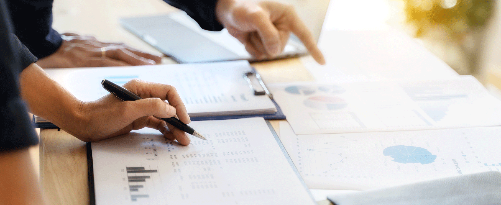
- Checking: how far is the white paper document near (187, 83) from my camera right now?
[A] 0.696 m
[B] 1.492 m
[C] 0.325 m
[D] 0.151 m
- A
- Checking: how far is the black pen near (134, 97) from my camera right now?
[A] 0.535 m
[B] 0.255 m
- A
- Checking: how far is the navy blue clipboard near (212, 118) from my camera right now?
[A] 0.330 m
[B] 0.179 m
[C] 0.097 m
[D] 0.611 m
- D
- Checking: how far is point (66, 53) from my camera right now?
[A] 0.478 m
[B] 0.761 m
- B
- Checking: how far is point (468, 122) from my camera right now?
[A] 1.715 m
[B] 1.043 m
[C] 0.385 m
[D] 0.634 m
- D
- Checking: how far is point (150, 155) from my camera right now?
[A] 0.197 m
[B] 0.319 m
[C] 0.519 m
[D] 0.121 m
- C
